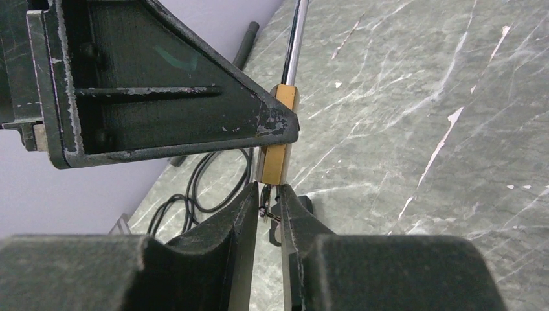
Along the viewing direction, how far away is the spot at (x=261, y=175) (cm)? about 12.5 cm
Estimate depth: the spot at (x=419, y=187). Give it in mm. about 288 mm
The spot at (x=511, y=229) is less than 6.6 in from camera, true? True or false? false
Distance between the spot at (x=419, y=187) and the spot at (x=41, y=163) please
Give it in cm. about 64.0 cm
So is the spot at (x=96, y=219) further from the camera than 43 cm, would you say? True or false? true
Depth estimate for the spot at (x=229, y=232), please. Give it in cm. about 8.1 cm
